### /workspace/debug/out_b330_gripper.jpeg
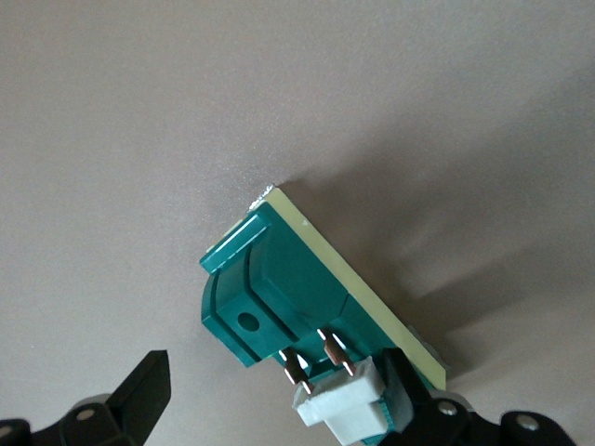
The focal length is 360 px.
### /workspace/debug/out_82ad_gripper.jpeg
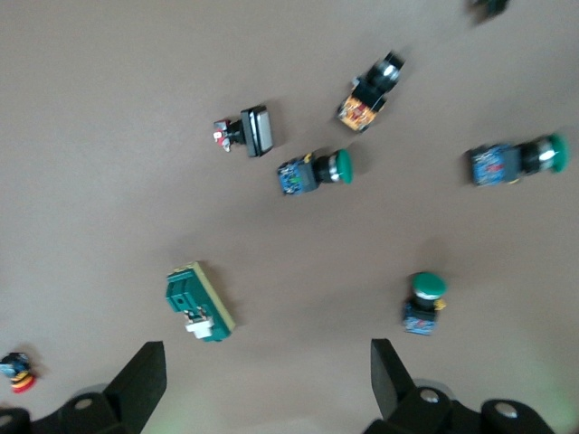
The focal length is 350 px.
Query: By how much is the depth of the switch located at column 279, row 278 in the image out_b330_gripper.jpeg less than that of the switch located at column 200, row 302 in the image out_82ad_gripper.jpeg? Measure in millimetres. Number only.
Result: 350
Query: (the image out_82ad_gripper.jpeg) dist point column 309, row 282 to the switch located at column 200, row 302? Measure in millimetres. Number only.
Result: 151
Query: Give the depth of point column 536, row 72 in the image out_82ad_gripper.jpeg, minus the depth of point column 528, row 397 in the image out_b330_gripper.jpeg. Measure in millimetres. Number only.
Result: 158
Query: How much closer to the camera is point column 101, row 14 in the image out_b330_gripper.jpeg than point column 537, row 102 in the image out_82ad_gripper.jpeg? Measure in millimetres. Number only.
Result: 180
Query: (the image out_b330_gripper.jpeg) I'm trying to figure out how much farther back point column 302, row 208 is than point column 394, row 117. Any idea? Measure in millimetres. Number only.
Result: 27
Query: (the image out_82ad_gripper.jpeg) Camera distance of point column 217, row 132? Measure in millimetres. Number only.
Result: 388
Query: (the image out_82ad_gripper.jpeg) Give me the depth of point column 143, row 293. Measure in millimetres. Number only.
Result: 542
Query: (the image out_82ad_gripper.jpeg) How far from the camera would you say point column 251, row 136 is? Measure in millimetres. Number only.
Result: 365
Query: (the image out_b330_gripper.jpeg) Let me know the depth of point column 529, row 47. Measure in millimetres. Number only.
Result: 111
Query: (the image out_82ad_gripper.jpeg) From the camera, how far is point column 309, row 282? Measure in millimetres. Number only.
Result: 471
